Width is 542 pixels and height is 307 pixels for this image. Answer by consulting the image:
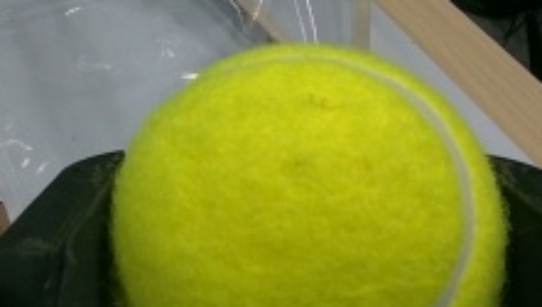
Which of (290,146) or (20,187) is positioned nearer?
(290,146)

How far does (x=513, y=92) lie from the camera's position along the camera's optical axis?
448mm

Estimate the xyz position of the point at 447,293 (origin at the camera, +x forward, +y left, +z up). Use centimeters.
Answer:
(7.2, -2.4, -1.9)

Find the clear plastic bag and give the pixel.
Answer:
(104, 47)

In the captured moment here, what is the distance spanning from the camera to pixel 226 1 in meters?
0.437

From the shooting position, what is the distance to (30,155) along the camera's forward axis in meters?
0.319

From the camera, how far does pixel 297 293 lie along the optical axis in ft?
0.228

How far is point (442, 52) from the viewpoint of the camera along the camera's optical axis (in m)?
0.468

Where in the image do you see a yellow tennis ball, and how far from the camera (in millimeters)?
(307, 241), 71 millimeters

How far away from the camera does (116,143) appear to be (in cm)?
33.3

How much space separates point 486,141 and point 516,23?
1385mm

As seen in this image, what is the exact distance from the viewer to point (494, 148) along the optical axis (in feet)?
1.238

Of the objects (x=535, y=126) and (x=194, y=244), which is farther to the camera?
(x=535, y=126)

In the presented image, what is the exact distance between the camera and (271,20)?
0.426 metres

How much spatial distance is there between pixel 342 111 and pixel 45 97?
0.316m

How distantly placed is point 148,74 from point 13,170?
0.113 metres

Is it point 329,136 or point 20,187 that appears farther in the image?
point 20,187

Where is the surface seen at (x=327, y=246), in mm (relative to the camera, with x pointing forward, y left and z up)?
(71, -7, -12)

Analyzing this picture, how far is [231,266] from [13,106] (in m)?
0.317
